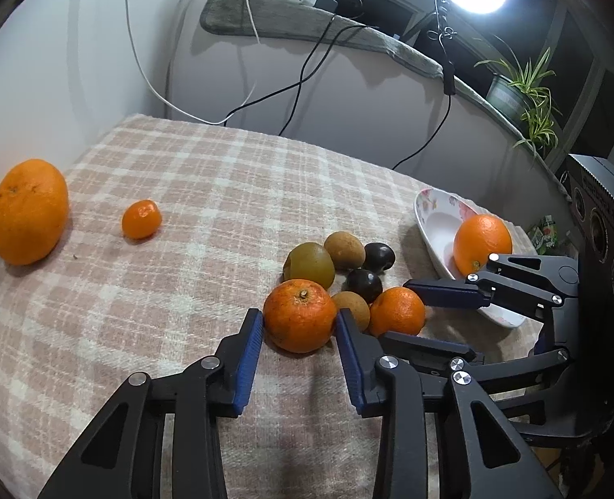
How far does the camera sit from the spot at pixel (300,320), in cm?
11.3 cm
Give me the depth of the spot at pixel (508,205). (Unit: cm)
59.7 cm
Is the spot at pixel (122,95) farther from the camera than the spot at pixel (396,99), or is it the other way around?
the spot at pixel (396,99)
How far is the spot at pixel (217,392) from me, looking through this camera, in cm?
6.7 cm
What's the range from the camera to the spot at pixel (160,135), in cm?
21.8 cm
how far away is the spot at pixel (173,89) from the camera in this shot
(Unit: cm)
33.7 cm
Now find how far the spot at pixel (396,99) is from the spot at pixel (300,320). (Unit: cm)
45.3 cm
